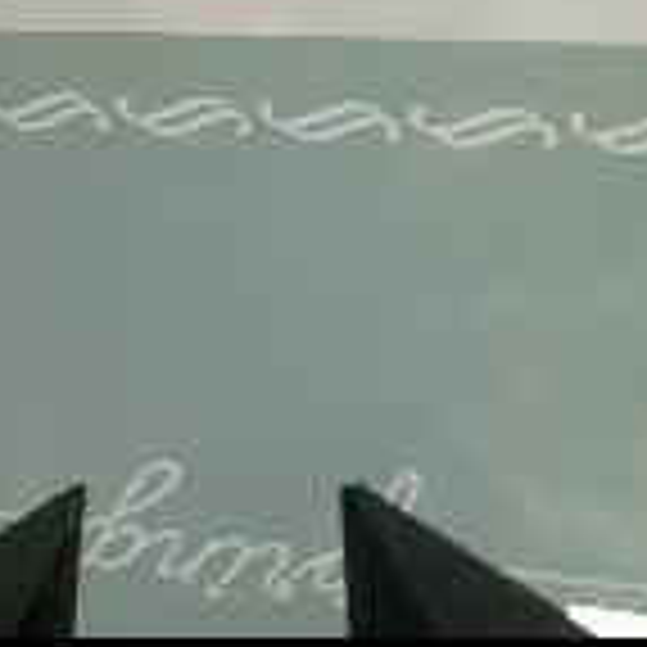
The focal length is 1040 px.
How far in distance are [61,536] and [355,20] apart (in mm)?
136

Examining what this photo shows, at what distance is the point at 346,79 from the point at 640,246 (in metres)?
0.078

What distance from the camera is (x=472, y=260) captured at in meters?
0.256

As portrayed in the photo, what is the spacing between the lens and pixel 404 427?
0.274m

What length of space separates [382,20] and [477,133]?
0.034 metres

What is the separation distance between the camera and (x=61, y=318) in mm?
275

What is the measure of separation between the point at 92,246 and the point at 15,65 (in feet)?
0.162

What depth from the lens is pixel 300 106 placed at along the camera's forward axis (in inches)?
9.70

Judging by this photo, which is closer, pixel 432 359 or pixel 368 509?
pixel 368 509

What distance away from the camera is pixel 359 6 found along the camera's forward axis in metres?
0.237

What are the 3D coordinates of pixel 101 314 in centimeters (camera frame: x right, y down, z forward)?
(-5.9, -0.2, 27.3)

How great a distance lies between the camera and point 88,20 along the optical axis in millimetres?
244

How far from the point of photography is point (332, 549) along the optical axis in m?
0.290

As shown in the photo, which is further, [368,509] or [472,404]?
[472,404]

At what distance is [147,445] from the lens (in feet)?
0.940

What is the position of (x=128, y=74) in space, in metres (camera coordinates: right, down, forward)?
(-0.047, -0.061, 0.248)

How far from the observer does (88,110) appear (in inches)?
9.96

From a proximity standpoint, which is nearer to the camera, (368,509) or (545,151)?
(368,509)

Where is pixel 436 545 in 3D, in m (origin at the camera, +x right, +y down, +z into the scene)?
(0.018, 0.035, 0.167)

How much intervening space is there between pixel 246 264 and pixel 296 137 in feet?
0.115

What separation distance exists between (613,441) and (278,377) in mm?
85
